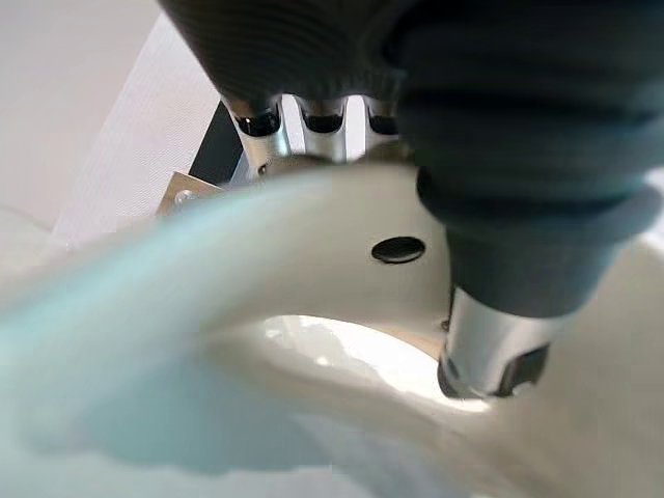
> Where along the depth axis is the spot at (166, 341), counting from the camera, in centimeters? Digits only.
12.1
> How far does the spot at (328, 284) sit from the spot at (337, 409), in centimeters? Digits only.
7.1
> Find the distance between the spot at (337, 409) and the camera. Use centimeters. Digits only.
14.9
> Can you tell how far the spot at (131, 257) is from the camera, in centimeters? Digits only.
10.6
> Compute the depth of the spot at (296, 408) in camera coordinates. Use centimeters. Digits only.
14.2
